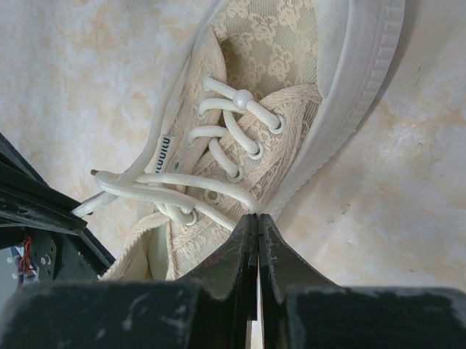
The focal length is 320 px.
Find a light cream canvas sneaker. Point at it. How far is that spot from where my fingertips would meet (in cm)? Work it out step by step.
Where the fingertips would meet: at (257, 220), depth ~ 14.9 cm
Light cream canvas sneaker: at (290, 59), depth ~ 15.0 cm
Ahead = object depth - fingertip depth = 15.0 - 14.9 = 0.1 cm
Right of the fingertips ~ 1.5 cm
Down from the fingertips ~ -7.6 cm
Total distance = sqrt(ahead**2 + right**2 + down**2) = sqrt(0.1**2 + 1.5**2 + (-7.6)**2) = 7.7 cm
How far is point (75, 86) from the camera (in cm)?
32.9
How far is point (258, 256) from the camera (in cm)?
10.6
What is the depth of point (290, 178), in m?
0.156
